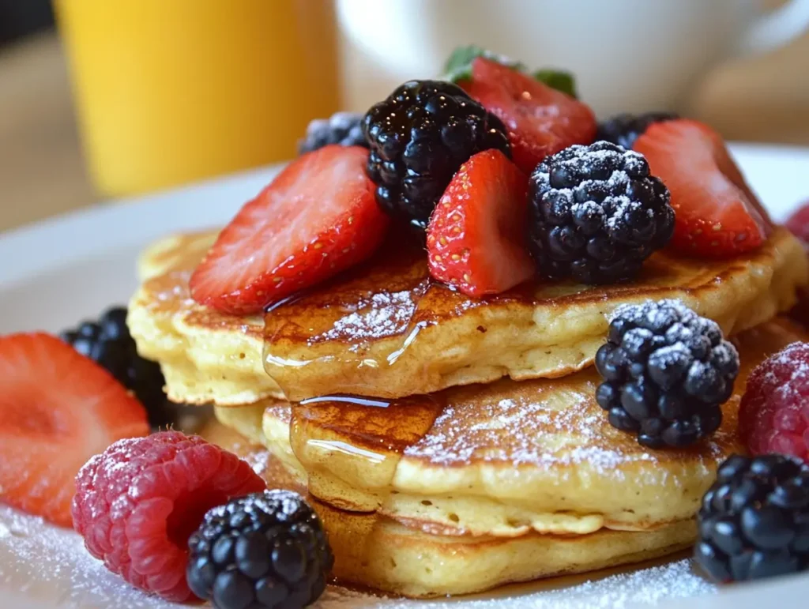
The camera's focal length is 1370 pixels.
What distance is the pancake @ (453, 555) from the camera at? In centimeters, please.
21.2

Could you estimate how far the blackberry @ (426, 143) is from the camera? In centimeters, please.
22.3

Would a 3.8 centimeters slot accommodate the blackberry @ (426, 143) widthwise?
Yep

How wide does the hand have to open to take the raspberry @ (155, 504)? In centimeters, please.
2.6

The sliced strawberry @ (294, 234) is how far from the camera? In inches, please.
9.2

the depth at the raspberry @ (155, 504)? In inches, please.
8.2

